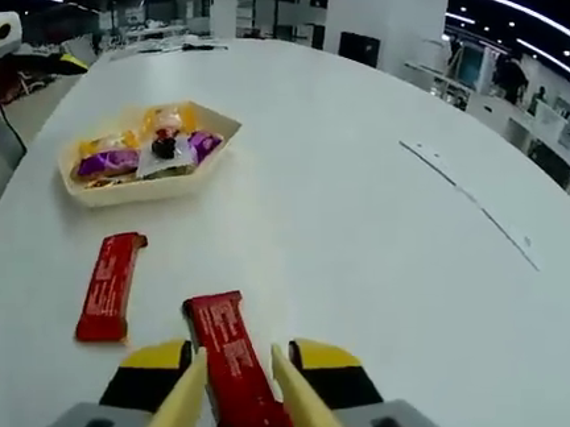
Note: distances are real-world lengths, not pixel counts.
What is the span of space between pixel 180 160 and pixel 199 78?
463mm

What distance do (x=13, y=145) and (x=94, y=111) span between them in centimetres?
17.4

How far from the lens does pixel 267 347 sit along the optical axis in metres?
0.150

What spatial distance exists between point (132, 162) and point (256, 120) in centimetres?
21.1

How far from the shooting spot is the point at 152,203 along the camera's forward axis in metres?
0.230

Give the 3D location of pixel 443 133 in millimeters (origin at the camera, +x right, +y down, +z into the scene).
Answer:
(352, -172, 519)

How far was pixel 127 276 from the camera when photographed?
0.159 meters

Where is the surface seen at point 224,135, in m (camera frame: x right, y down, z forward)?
(-0.068, -0.093, 0.311)

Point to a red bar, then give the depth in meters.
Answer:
(228, 367), 0.127 meters

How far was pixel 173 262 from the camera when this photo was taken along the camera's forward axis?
18.6 cm

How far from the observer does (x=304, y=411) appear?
61mm

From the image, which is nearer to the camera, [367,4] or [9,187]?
[9,187]

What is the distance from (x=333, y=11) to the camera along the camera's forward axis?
2.673m

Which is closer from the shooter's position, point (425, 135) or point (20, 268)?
point (20, 268)

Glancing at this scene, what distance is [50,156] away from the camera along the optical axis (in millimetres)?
280

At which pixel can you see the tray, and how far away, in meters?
(145, 152), 0.268 meters

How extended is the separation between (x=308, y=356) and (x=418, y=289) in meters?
0.145

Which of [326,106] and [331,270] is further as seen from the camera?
[326,106]

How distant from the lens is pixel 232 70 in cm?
68.4
